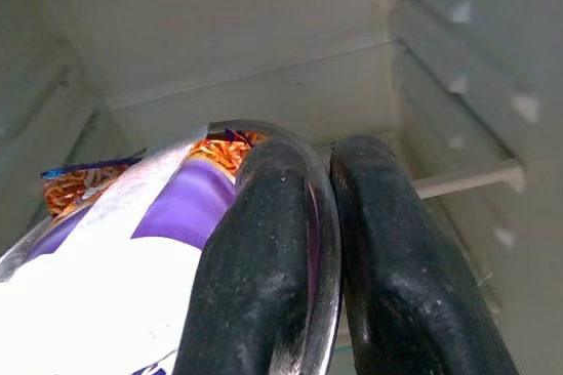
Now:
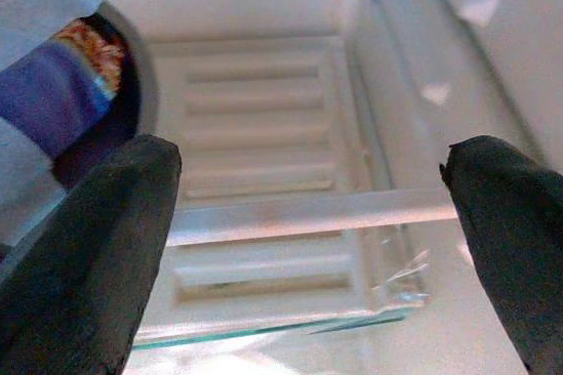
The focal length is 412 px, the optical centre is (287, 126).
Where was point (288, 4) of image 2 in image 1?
[351, 111]
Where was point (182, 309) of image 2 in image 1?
hidden
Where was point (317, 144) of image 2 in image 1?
hidden
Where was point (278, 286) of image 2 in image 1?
hidden
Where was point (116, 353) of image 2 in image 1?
on the gripper
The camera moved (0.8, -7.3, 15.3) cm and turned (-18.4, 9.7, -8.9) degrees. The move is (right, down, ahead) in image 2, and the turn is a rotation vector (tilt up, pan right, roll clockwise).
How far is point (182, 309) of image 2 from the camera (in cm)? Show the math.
Same point in image 1: hidden, so can't triangulate
Depth ~ 25.1 cm
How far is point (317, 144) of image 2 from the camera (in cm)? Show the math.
Same point in image 1: hidden, so can't triangulate
Depth ~ 31.8 cm
